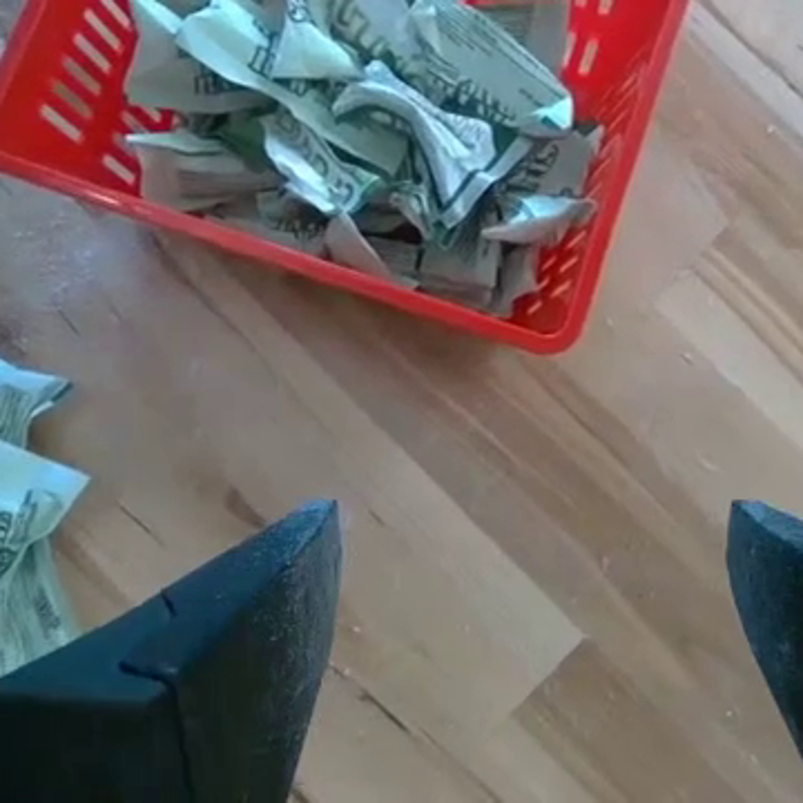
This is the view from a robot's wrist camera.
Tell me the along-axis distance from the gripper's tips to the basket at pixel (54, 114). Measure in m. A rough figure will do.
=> 0.11 meters
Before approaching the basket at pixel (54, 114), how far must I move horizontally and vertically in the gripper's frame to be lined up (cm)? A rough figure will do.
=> Left by 12 centimeters, up by 6 centimeters
